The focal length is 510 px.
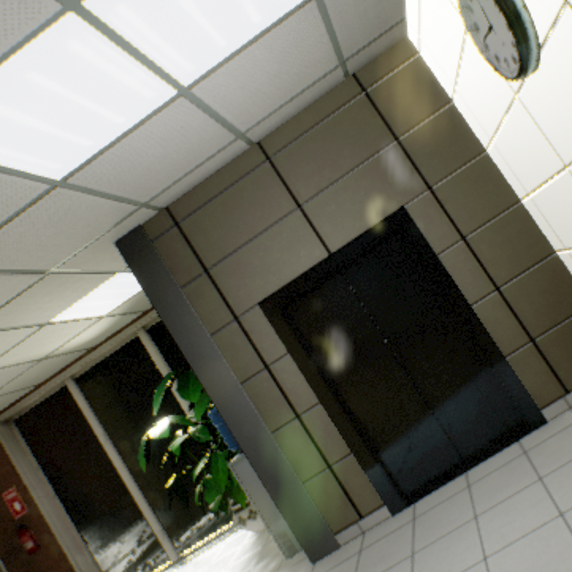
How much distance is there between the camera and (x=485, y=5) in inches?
87.4

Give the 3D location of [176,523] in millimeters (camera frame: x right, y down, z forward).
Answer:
(-1539, 3497, 7923)

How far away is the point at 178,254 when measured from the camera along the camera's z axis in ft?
15.3

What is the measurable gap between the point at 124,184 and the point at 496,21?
2.77 meters

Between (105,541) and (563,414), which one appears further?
(105,541)

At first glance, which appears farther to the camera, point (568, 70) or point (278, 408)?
point (278, 408)

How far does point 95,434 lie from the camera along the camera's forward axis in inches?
324

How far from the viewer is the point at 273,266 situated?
14.6ft

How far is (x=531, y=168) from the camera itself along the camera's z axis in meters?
3.19

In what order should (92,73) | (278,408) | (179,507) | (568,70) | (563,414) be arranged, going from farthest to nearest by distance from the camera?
(179,507)
(278,408)
(563,414)
(92,73)
(568,70)

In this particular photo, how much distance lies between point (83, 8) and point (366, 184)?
8.15ft

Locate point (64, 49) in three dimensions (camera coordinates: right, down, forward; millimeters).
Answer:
(-982, -1078, 2449)

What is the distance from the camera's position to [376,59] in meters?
4.17

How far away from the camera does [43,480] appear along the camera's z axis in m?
8.46

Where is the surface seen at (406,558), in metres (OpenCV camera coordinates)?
(0.84, 1.84, 3.41)

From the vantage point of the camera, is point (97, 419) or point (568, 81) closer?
point (568, 81)

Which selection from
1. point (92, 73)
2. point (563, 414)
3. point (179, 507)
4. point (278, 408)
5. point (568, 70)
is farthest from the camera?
point (179, 507)

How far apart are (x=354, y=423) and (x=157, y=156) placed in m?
2.61

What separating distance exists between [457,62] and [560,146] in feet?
3.73

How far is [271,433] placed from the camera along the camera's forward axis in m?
4.48

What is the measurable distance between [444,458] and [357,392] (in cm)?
93

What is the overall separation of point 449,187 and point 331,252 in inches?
44.2

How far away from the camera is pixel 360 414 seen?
14.4 ft
